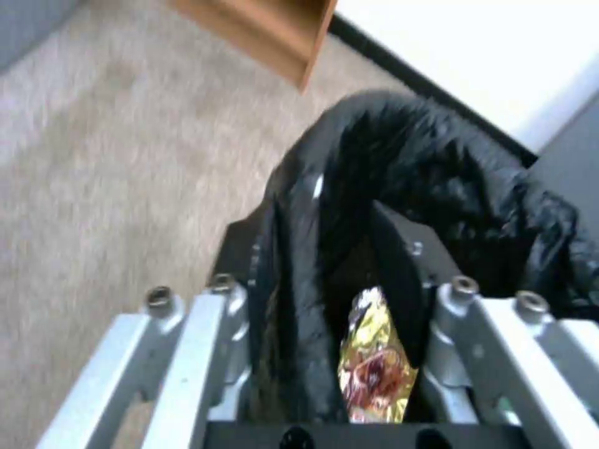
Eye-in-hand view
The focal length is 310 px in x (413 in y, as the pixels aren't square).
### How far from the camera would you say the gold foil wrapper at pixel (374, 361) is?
12.1 in.

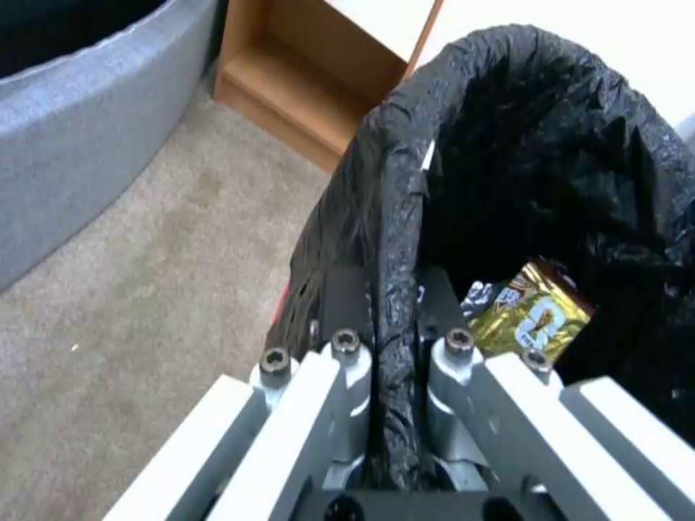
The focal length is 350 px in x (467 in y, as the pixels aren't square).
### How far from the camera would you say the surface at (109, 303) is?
19.4 in.

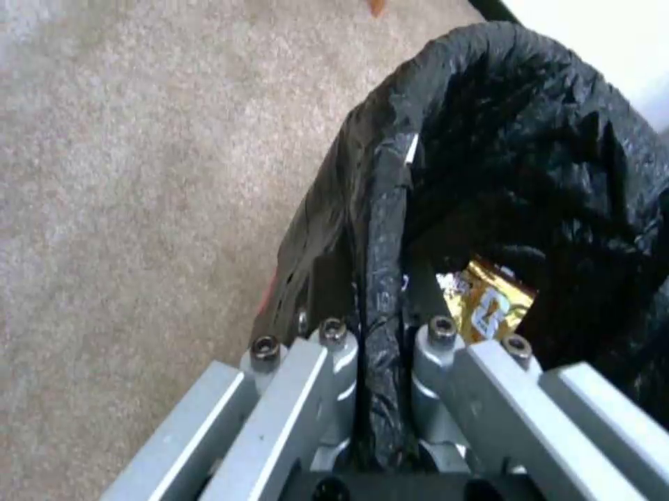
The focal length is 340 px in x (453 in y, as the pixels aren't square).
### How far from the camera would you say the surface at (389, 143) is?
4.4 in.

